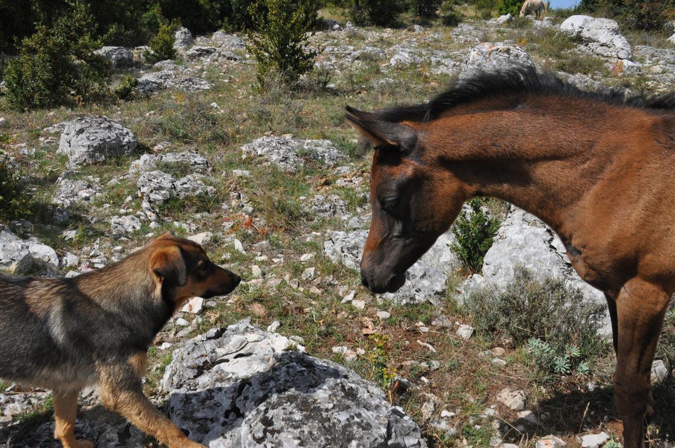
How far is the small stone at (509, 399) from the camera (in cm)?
355.7
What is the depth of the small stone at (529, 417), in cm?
342.9
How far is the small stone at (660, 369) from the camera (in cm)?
368.6
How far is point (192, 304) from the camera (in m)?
4.594
